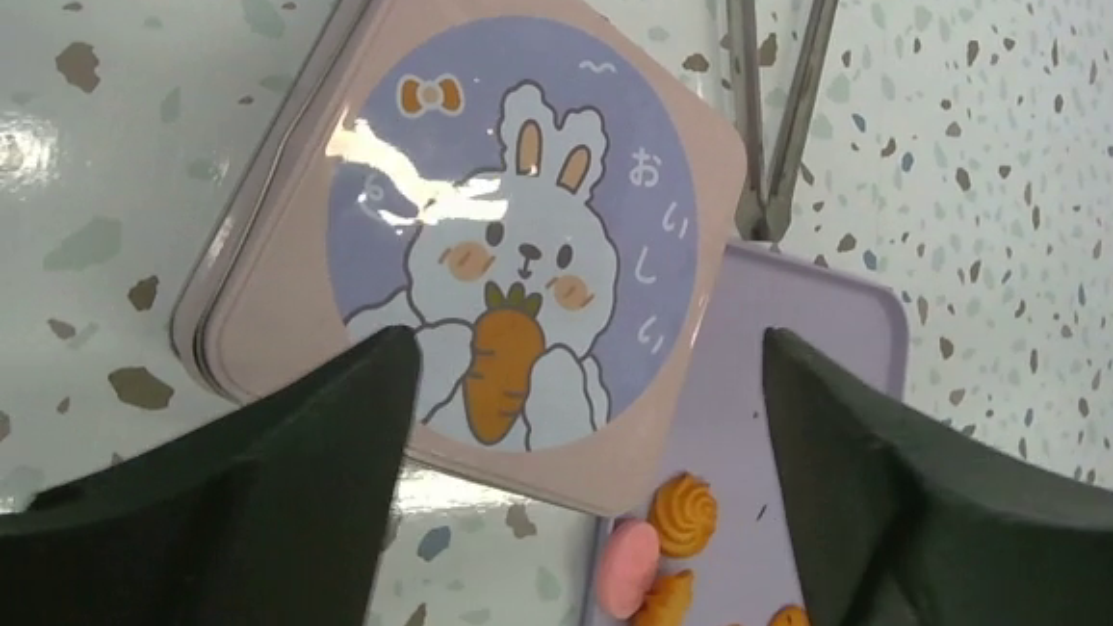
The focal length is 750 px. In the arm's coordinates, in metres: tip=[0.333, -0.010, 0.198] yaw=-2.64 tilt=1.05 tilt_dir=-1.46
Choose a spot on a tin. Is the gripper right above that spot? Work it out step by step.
Tin: at (472, 230)
Going straight down, the gripper lands at: (345, 310)
Error right in the image ≈ 0.027 m
Error up in the image ≈ 0.030 m
Image right, in the arm's axes = (cos(yaw), sin(yaw)) = (cos(-2.64), sin(-2.64)) = (-0.877, -0.481)
Image up, in the arm's axes = (-sin(yaw), cos(yaw)) = (0.481, -0.877)
Move = error right × image right + error up × image up = 0.027 × (-0.877, -0.481) + 0.030 × (0.481, -0.877) = (-0.009, -0.039) m
Target = tip + move = (0.333, -0.010) + (-0.009, -0.039) = (0.324, -0.049) m
Length of the move = √((-0.009)² + (-0.039)²) = 0.040 m
Lined up (within 0.02 m)? 0.040 ≥ 0.02, so no
